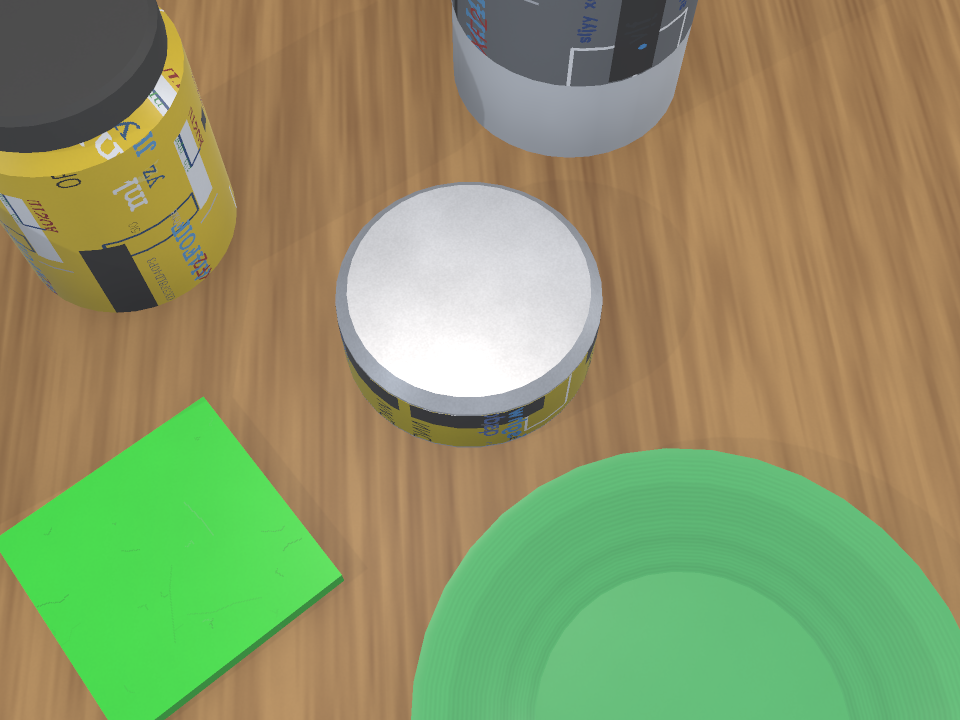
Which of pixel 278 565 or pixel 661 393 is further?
pixel 661 393

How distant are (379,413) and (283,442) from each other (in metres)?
0.033

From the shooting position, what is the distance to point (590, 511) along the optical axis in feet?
1.084

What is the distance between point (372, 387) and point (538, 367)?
0.052m

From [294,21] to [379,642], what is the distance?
25.0 cm

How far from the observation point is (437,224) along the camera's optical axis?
1.150ft

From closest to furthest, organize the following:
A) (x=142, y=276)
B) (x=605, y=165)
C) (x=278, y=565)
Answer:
(x=278, y=565)
(x=142, y=276)
(x=605, y=165)

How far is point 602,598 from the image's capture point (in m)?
0.328

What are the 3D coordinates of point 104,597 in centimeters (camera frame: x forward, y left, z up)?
(32.5, 11.3, -7.1)

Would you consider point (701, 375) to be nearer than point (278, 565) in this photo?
No

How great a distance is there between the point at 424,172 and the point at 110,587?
0.182m

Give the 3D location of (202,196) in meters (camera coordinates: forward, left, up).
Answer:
(0.348, 0.089, 0.053)

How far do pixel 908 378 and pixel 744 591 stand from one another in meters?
0.098

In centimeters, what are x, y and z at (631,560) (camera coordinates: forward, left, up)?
(33.1, -4.6, -6.1)

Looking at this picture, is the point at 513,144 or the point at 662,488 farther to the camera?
the point at 513,144

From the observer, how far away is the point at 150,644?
319mm

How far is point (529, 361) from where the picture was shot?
0.329 m

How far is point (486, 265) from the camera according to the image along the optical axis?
344 millimetres

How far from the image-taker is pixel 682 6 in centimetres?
35.6

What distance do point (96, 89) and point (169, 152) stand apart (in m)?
0.035

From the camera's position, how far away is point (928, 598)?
315mm

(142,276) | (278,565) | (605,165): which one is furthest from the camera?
(605,165)

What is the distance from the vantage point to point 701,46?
0.430 metres
